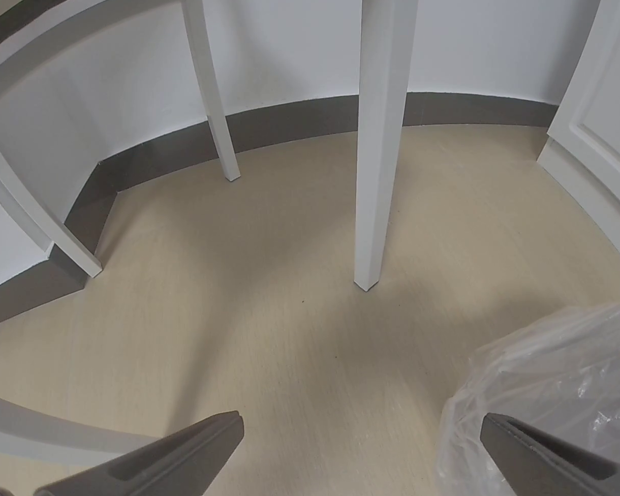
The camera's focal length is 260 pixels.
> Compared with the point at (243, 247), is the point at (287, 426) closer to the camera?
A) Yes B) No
A) Yes
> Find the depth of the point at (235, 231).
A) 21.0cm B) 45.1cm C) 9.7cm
B) 45.1cm
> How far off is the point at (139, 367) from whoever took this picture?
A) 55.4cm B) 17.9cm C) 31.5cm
C) 31.5cm
